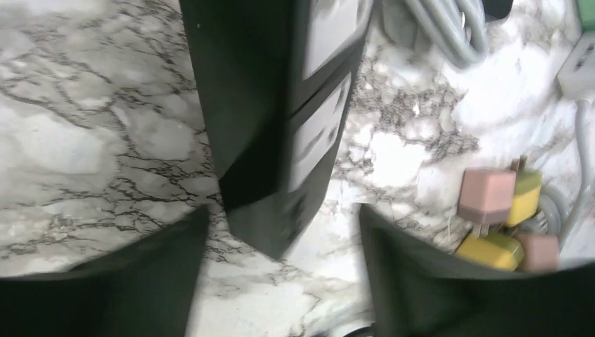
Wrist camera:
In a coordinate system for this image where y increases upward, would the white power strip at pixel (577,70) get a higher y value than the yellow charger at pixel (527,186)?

yes

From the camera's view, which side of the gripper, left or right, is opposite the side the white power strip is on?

left

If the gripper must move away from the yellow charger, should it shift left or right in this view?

left

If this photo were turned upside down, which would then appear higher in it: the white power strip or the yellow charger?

the yellow charger

